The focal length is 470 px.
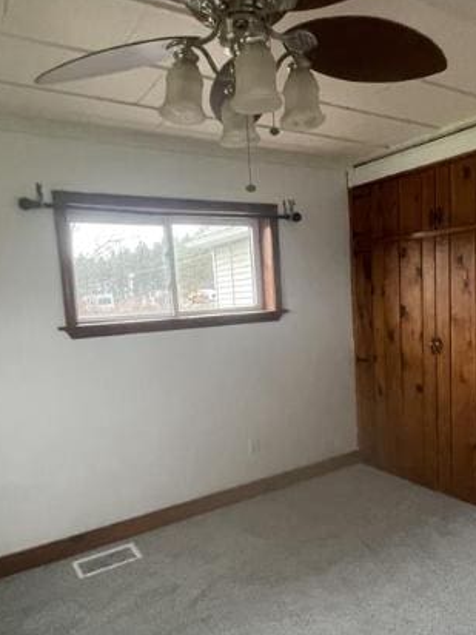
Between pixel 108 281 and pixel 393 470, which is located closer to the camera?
pixel 108 281

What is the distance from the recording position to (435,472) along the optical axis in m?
3.03

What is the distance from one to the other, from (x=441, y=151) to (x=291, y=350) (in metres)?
1.59

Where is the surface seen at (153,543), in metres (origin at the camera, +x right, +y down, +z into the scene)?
(-0.48, 1.31, 2.62)

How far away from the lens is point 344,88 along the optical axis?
2.18 metres

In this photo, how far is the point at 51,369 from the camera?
259 centimetres

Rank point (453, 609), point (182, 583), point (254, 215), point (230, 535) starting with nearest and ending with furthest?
1. point (453, 609)
2. point (182, 583)
3. point (230, 535)
4. point (254, 215)

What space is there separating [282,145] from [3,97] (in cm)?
160

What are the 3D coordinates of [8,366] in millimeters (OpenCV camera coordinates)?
(-1183, 270, 2488)

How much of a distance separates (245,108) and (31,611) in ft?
7.43

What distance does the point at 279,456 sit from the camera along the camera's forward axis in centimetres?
327

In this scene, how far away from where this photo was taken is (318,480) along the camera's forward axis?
3.33 meters

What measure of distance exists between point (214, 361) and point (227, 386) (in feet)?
0.63

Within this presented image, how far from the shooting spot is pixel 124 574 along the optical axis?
7.63 ft

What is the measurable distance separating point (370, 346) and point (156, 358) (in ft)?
5.35

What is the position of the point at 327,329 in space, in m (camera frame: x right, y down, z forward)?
(0.68, 0.11, 3.50)

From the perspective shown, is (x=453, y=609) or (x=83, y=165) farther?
(x=83, y=165)

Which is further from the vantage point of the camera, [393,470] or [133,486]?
[393,470]

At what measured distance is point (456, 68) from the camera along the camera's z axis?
2.04 meters

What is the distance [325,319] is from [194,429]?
4.19 feet

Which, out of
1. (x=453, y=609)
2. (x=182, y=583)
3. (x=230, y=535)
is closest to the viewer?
(x=453, y=609)

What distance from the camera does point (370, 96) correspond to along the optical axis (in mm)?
2277

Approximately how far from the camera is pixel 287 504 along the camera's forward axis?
2.97 metres
